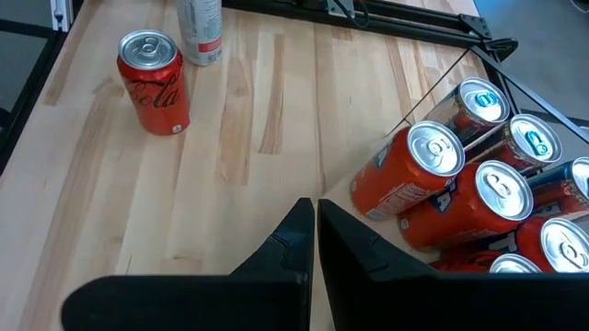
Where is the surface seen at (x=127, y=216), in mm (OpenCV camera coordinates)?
(-187, 61, 339)

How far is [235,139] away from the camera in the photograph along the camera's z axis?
410 millimetres

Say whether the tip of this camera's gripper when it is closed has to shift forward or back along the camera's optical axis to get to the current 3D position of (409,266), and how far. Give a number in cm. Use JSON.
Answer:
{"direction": "back", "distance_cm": 4.9}

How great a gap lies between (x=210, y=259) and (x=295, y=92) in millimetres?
274

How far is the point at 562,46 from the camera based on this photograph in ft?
7.534

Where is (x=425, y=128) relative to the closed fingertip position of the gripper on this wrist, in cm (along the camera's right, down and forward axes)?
(10.8, -4.9, 15.6)

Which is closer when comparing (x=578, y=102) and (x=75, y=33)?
(x=75, y=33)

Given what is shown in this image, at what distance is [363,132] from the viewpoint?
0.459 metres

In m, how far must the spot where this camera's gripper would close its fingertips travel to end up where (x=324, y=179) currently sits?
0.303

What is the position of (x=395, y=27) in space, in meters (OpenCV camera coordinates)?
(0.197, -0.259, 0.565)

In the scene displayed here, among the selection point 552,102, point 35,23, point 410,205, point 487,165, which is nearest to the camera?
point 487,165

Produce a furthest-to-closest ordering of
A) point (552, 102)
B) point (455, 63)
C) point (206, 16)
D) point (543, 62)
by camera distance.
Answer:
point (543, 62), point (552, 102), point (455, 63), point (206, 16)

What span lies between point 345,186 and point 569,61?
286.0cm

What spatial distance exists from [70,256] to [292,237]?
1.121 feet

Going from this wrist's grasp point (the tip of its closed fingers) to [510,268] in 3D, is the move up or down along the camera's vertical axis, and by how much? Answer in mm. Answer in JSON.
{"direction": "down", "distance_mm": 60}

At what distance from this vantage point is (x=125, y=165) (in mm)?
363

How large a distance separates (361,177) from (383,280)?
282mm

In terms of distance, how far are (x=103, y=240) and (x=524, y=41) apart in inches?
115.02

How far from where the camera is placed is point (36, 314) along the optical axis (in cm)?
28.5

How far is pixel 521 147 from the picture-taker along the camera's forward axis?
262 millimetres

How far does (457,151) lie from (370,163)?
82 mm

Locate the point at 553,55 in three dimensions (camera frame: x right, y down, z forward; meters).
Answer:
(1.964, -0.806, 2.220)

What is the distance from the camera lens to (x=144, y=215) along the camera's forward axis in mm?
343

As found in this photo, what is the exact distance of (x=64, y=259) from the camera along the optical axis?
308 mm

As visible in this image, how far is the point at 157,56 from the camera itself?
29.6cm

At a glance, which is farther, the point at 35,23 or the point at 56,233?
the point at 35,23

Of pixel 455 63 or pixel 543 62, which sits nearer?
pixel 455 63
